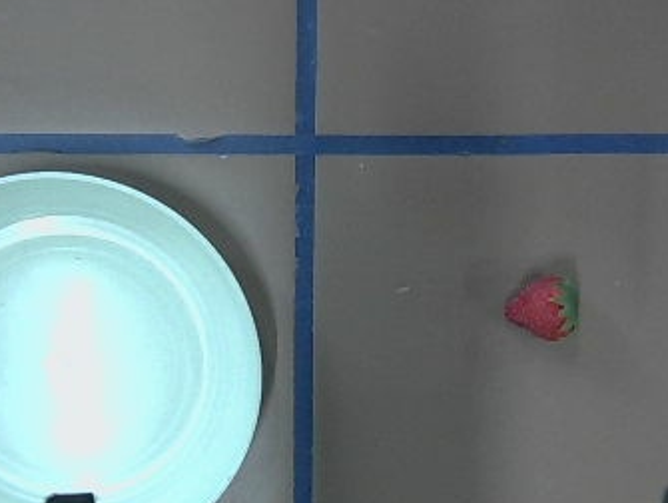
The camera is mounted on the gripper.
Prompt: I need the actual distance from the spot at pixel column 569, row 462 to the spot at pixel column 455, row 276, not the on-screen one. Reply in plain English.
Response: Between the spot at pixel column 569, row 462 and the spot at pixel column 455, row 276, the distance is 4.7 in.

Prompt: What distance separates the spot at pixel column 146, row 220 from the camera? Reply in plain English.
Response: The spot at pixel column 146, row 220 sits 17.7 in from the camera.

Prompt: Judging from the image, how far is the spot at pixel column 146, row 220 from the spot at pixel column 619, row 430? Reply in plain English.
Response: Measured point to point, the spot at pixel column 146, row 220 and the spot at pixel column 619, row 430 are 10.7 in apart.

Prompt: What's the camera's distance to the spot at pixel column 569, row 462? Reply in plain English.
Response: The distance from the camera to the spot at pixel column 569, row 462 is 19.7 in.

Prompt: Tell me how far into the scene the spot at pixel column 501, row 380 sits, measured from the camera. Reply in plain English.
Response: Along the camera's viewing axis, the spot at pixel column 501, row 380 is 19.4 in out.

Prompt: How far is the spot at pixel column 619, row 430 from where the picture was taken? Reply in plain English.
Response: Looking through the camera, the spot at pixel column 619, row 430 is about 19.7 in away.

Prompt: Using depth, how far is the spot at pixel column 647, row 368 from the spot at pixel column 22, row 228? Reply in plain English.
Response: The spot at pixel column 647, row 368 and the spot at pixel column 22, row 228 are 12.9 in apart.

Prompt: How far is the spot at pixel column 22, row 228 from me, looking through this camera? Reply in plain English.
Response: The depth at the spot at pixel column 22, row 228 is 17.8 in.

